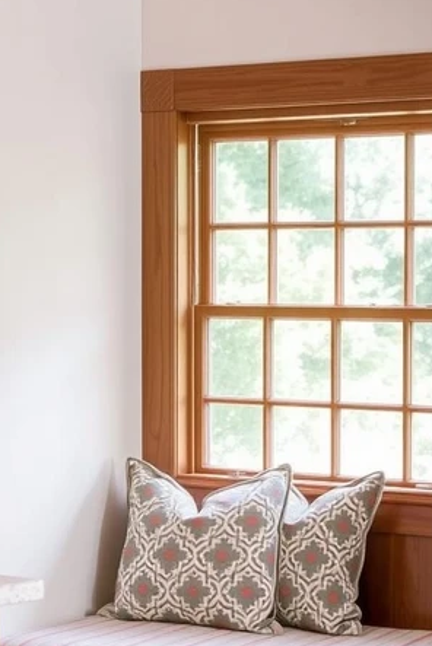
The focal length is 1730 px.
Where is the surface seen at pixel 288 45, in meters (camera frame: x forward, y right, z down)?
(4.88, 0.20, -0.78)

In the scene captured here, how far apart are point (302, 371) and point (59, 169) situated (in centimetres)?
91

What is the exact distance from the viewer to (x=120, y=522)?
504 cm

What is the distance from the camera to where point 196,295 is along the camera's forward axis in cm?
517

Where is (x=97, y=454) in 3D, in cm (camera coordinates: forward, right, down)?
(497, -34, 38)

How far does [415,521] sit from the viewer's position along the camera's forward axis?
4.60 m

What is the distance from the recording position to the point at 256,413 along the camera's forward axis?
16.6 feet

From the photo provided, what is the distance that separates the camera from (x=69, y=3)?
15.8 ft

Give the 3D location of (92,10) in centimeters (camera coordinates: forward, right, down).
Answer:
(493, -35, -88)

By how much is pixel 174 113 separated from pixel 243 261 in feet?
1.57

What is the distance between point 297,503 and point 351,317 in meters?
0.56

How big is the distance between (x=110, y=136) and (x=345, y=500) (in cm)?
127

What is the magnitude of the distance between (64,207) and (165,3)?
73 cm

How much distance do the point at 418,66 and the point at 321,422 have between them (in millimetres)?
1038

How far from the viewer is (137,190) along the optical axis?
16.8 feet

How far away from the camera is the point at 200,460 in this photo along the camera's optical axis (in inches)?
203

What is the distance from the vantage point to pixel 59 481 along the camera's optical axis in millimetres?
4801

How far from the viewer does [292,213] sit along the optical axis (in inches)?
197
